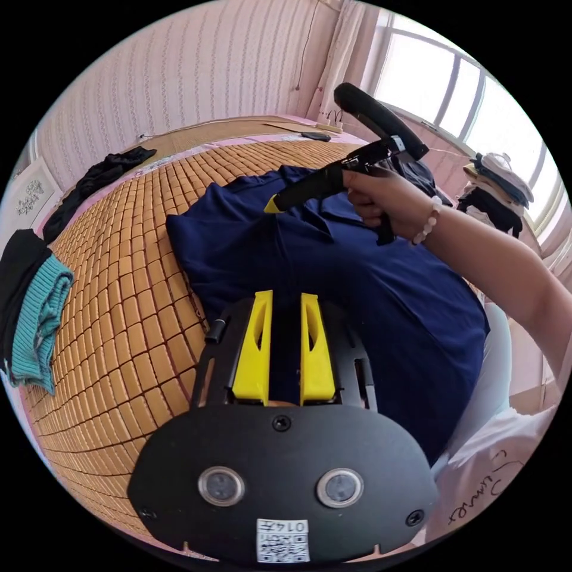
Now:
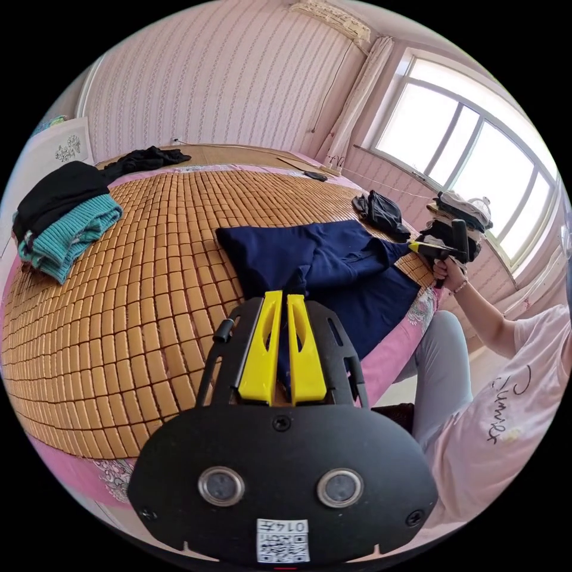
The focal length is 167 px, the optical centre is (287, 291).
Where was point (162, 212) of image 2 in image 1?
[112, 256]
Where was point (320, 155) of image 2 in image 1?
[312, 112]
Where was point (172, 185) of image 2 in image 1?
[129, 199]
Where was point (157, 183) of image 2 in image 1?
[111, 203]
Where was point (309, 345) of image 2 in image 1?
moved
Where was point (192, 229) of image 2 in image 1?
[153, 280]
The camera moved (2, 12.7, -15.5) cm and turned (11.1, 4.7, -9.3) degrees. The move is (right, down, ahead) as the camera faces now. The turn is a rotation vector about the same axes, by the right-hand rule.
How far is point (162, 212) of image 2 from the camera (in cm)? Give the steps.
In image 1: (112, 256)
Lens distortion: too large to triangulate
Estimated depth ~ 32.6 cm
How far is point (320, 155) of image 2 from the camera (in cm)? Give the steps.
In image 1: (312, 112)
Lens distortion: too large to triangulate
Estimated depth ~ 174.5 cm
